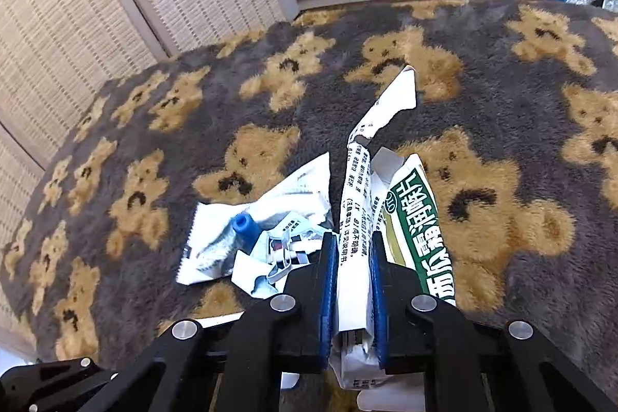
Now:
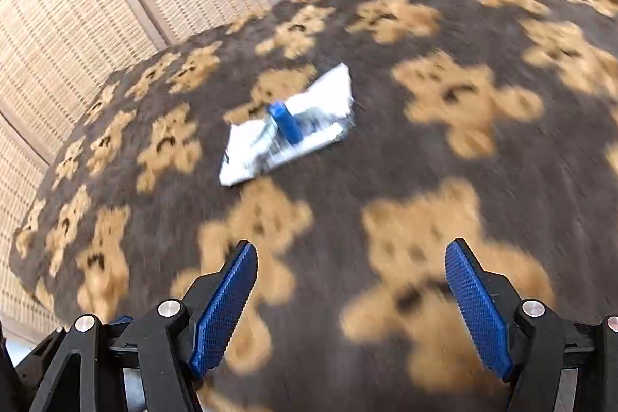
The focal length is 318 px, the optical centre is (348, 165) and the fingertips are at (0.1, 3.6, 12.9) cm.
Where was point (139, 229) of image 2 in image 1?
[107, 301]
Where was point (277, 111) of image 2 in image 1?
[238, 221]
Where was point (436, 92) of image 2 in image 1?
[442, 197]
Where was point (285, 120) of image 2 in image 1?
[246, 233]
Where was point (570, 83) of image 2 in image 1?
[612, 195]
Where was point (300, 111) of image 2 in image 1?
[267, 217]
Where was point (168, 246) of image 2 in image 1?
[132, 331]
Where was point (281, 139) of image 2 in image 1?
[242, 250]
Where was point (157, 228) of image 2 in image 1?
[122, 307]
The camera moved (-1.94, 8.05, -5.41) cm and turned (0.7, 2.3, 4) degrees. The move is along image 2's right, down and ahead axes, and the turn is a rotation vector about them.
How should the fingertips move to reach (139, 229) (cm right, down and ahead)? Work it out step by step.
Match in image 1: (107, 301)
Lens distortion: too large to triangulate
Depth by eye ≈ 25.2 cm
Right of the camera ≈ -20.0 cm
Down from the camera ≈ 6.2 cm
From the fingertips = (right, down, depth) − fingertips = (-20.0, 6.2, 25.2) − (0.1, 3.6, 12.9) = (-20.1, 2.6, 12.3) cm
If I closed now, would that point be between the fingertips? no
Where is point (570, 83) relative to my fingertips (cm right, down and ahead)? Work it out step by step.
Match in image 1: (612, 195)
Lens distortion: too large to triangulate
Depth by eye ≈ 21.8 cm
Right of the camera ≈ 19.1 cm
Down from the camera ≈ -7.1 cm
From the fingertips = (right, down, depth) − fingertips = (19.1, -7.1, 21.8) − (0.1, 3.6, 12.9) = (19.0, -10.7, 8.9) cm
If I closed now, would that point be between the fingertips? no
